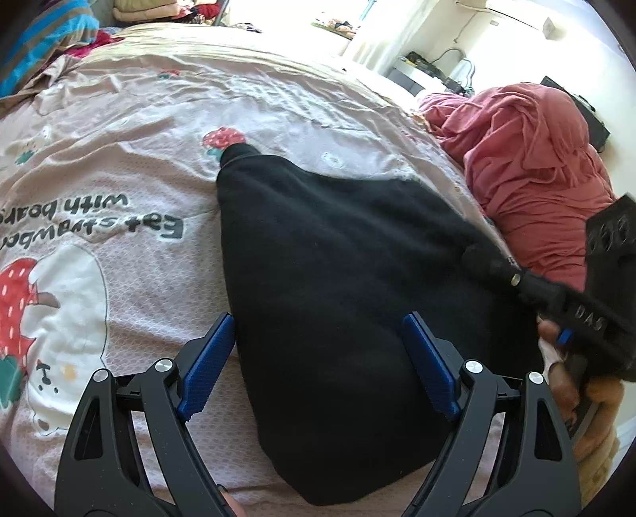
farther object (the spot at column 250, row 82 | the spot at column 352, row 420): the spot at column 250, row 82
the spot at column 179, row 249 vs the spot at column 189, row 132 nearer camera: the spot at column 179, row 249
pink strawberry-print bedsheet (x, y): column 119, row 259
